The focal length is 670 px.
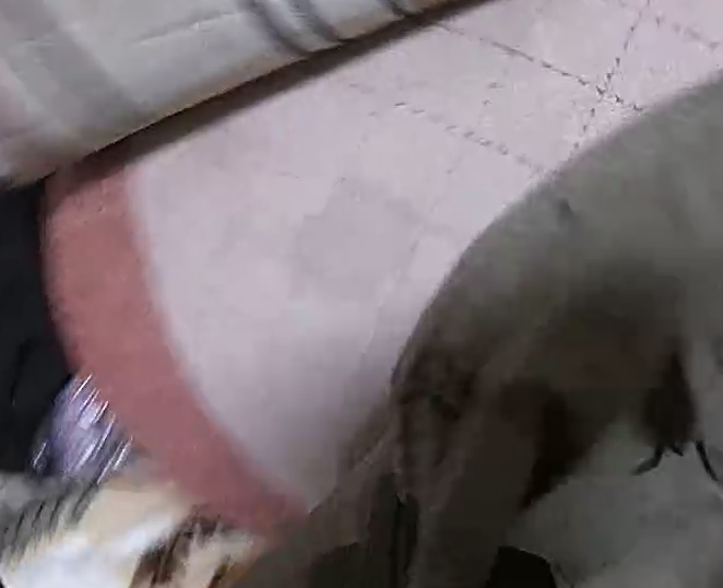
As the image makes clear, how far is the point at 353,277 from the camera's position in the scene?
0.251 meters

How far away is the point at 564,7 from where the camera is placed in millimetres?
216

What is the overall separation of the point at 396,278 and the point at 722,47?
14.6 centimetres

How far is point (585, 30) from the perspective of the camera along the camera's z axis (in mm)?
214

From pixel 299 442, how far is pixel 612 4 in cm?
22.2

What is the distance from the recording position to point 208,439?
12.22 inches

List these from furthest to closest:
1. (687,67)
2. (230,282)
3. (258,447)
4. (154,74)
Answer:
(258,447) > (230,282) > (154,74) > (687,67)

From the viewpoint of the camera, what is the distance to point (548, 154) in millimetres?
221

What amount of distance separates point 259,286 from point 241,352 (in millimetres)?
31

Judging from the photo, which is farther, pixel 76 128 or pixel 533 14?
pixel 76 128

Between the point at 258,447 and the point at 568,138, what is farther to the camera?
the point at 258,447

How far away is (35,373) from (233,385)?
19.5 centimetres

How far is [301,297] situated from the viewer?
26.0cm

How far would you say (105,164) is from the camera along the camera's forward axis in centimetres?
29.1

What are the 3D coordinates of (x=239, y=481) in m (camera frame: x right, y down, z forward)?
(-0.063, 0.095, 0.329)

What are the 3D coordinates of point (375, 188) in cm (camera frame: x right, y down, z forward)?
(0.5, -3.8, 24.2)

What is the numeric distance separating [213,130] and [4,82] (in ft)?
0.292

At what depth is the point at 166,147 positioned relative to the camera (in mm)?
273

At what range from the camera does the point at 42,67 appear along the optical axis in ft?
0.728

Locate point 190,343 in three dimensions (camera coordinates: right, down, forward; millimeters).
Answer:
(-74, 21, 282)

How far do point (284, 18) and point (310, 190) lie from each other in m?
0.066

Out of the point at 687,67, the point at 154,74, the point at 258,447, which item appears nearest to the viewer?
the point at 687,67

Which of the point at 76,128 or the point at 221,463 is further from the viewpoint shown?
the point at 221,463
